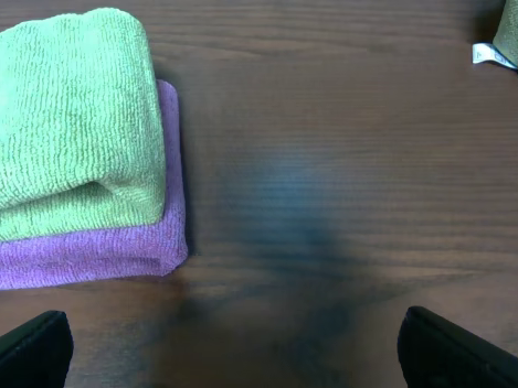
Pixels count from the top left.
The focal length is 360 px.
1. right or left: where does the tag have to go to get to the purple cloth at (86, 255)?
Left.
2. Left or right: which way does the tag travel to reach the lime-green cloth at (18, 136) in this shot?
Left.
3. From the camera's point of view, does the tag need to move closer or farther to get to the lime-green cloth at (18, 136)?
Closer.
